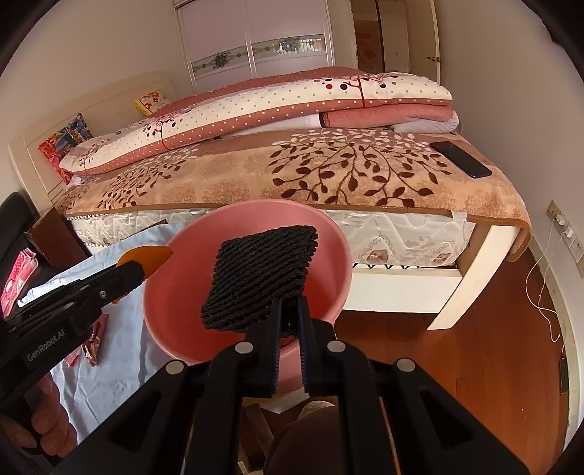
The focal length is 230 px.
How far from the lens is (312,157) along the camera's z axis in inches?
16.08

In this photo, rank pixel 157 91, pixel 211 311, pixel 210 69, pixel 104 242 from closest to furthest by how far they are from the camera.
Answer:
pixel 211 311
pixel 104 242
pixel 157 91
pixel 210 69

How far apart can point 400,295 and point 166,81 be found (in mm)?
2741

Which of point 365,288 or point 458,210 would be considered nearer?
point 458,210

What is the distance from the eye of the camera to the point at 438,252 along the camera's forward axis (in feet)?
1.327

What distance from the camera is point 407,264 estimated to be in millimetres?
449

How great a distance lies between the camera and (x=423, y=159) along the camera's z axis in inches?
14.31

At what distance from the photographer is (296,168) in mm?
396

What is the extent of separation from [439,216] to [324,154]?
250 millimetres

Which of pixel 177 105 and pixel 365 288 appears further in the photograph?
pixel 177 105

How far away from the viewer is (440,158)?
0.364 metres

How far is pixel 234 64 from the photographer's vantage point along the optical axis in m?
1.900

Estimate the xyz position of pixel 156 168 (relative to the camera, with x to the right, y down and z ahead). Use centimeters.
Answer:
(-39.4, -23.3, 54.8)

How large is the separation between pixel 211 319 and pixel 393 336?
0.643 metres

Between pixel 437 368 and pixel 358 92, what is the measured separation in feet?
2.595

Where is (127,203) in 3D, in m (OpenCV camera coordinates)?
(-0.436, -0.121, 0.480)

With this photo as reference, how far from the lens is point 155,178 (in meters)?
0.505
